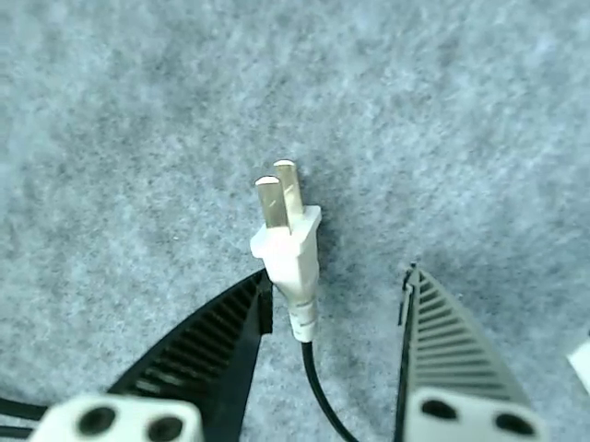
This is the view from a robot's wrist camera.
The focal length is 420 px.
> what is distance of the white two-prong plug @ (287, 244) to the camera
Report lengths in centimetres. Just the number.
11.1
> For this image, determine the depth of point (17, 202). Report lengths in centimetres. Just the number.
12.8
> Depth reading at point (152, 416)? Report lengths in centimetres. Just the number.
7.1
